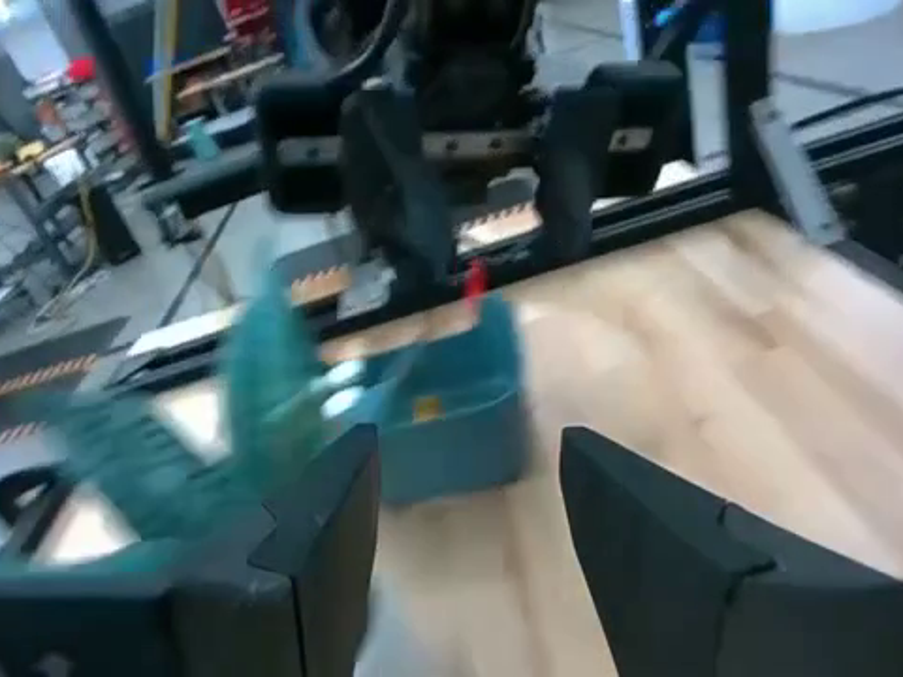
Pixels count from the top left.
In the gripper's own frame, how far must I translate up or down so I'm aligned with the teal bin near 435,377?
Down: 14.5 centimetres.
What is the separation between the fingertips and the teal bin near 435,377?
Roughly 40.2 centimetres.
